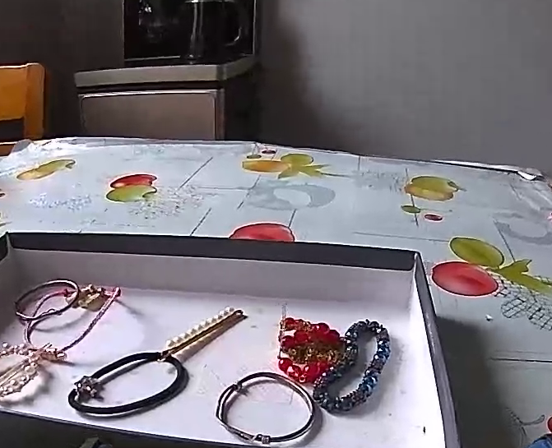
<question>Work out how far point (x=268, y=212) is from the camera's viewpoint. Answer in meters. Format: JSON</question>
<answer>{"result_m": 0.47}</answer>
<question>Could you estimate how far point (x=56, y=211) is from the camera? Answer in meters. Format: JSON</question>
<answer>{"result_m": 0.49}</answer>
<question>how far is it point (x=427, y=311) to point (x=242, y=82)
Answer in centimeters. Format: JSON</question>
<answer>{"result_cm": 116}</answer>
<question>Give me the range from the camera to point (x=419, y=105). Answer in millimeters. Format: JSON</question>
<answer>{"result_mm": 1408}</answer>
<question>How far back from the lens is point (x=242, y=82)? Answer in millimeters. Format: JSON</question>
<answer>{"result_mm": 1325}</answer>
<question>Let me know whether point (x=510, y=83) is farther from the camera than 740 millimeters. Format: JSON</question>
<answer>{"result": true}</answer>
